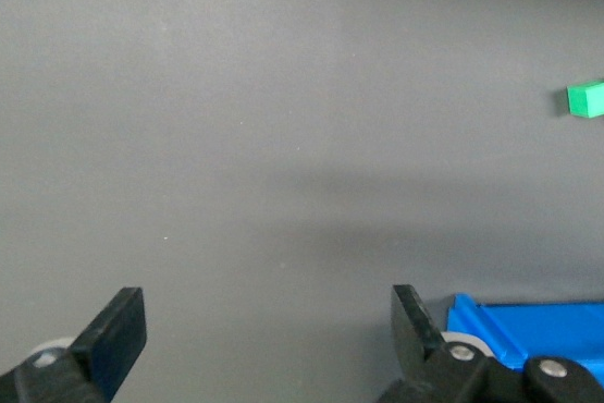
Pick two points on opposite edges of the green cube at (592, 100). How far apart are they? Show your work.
Physical size ~ 4.5 cm
Endpoints: (590, 81), (594, 117)
Apparent size = sqrt((594 - 590)**2 + (117 - 81)**2) = 36 px
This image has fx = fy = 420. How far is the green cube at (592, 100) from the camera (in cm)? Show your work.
Depth = focal length * physical size / apparent size = 420 * 4.5 / 36 = 52.5 cm
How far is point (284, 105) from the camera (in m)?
0.54
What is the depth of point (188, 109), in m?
0.53
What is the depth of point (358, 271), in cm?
57.9
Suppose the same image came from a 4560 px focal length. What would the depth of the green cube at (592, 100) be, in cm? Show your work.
Depth = focal length * physical size / apparent size = 4560 * 4.5 / 36 = 570.0 cm
